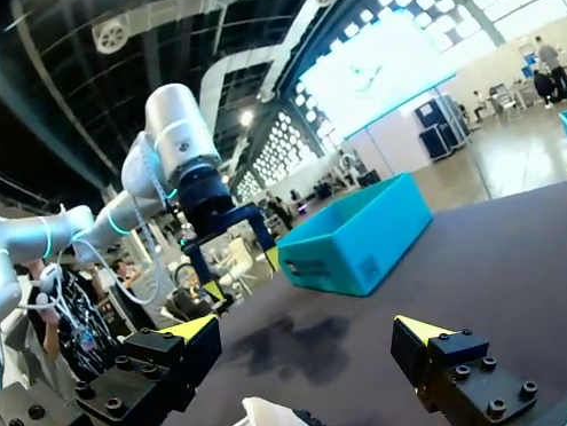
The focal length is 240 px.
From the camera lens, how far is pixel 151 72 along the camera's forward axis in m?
4.185

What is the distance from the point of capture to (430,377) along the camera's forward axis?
0.193 ft

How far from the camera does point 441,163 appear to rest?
167.55 inches

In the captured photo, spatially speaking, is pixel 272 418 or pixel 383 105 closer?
pixel 272 418

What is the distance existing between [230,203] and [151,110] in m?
0.238

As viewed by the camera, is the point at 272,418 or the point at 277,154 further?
the point at 277,154

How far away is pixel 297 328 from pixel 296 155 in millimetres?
6849

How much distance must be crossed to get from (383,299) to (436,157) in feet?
17.583

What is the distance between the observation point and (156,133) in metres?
0.348

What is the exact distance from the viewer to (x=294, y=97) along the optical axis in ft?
21.105

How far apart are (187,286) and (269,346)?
2819 millimetres

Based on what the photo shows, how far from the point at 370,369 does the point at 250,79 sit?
7189mm

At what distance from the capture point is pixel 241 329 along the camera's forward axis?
2.084 feet

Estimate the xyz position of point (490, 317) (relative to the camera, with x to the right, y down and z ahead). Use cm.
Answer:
(23.7, 11.7, 18.0)

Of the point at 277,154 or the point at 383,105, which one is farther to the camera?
the point at 277,154

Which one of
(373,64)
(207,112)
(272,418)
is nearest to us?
(272,418)

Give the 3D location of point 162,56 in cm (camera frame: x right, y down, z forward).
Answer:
(-273.3, -345.5, 398.5)

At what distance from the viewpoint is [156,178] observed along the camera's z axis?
35.0 centimetres

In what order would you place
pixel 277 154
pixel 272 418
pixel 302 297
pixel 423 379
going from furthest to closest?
pixel 277 154, pixel 302 297, pixel 272 418, pixel 423 379

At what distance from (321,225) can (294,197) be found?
19.491ft

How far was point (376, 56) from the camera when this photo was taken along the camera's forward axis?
4.498 ft

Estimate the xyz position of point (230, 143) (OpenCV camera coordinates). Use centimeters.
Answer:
(-172.3, -224.7, 748.2)

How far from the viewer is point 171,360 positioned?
6.7cm
